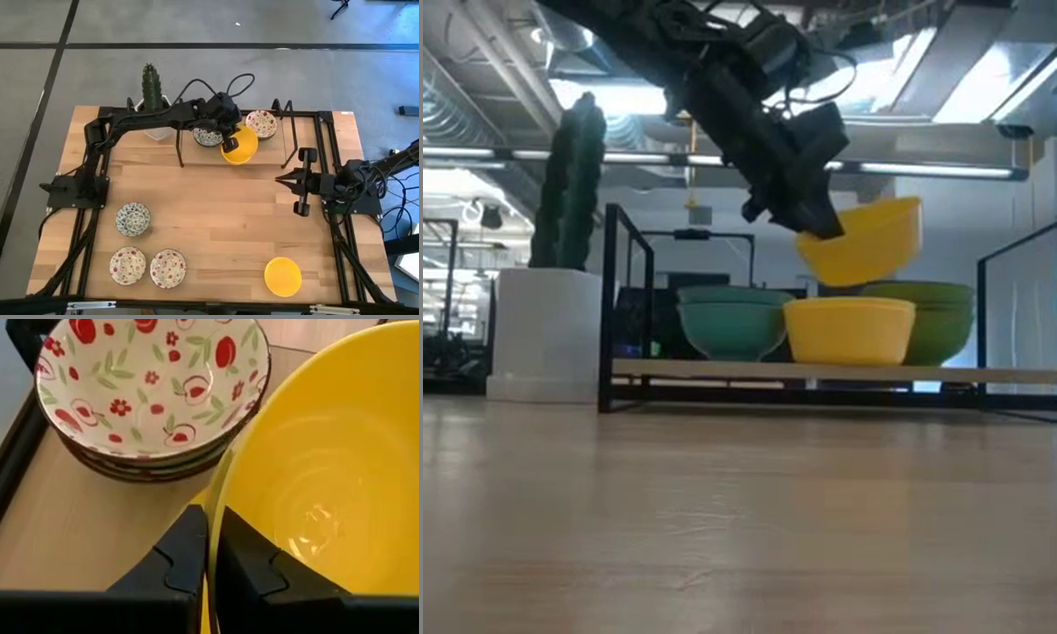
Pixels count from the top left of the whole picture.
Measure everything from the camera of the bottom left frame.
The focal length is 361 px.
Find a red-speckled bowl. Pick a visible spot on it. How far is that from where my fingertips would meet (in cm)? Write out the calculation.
Where the fingertips would meet: at (205, 520), depth ≈ 11.0 cm
Red-speckled bowl: at (152, 365), depth ≈ 23.4 cm
Ahead = object depth - fingertip depth = 23.4 - 11.0 = 12.4 cm
Right of the fingertips ≈ -2.3 cm
Down from the fingertips ≈ -7.9 cm
Straight-line distance = √(ahead² + right² + down²) = √(12.4² + (-2.3)² + (-7.9)²) = 14.9 cm
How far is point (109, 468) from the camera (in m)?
0.172
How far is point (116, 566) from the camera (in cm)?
24.8
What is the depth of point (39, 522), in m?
0.267
